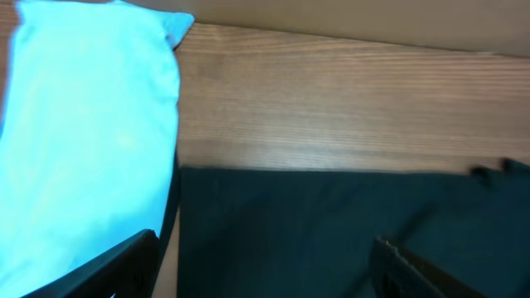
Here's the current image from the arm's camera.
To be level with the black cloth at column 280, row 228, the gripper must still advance 0.18 meters.
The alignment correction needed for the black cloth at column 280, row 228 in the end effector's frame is 0.02 meters to the right and 0.15 meters down.
